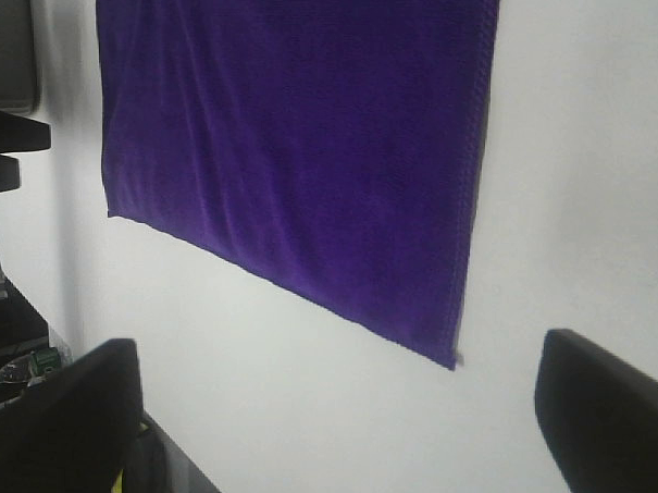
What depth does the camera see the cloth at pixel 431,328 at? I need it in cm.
21.9 cm

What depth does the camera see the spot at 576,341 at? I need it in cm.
11.0 cm

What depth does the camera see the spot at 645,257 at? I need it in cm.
16.0 cm

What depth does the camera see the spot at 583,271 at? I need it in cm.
17.3 cm

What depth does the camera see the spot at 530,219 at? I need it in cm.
18.1 cm

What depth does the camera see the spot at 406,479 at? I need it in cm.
25.1 cm

